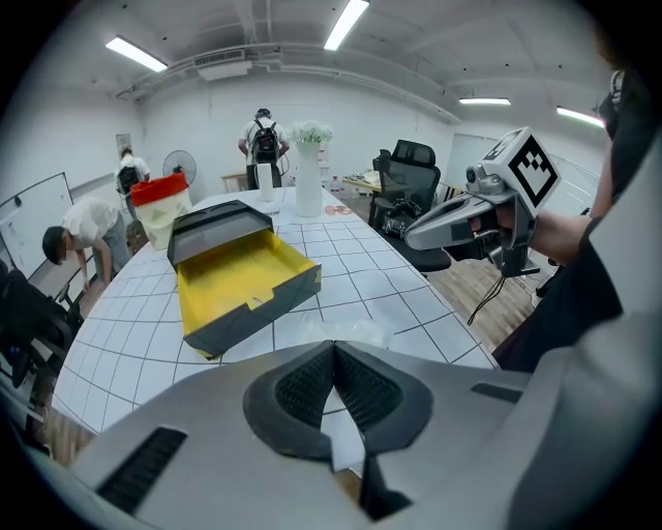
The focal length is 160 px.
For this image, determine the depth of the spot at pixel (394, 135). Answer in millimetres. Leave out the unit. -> 3182
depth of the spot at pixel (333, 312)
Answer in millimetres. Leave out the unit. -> 224
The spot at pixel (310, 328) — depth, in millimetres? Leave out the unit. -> 200
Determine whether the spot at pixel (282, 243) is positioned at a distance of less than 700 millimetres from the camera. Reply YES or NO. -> YES
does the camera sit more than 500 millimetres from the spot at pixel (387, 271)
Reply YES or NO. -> NO
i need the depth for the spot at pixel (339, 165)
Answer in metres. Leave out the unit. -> 3.342
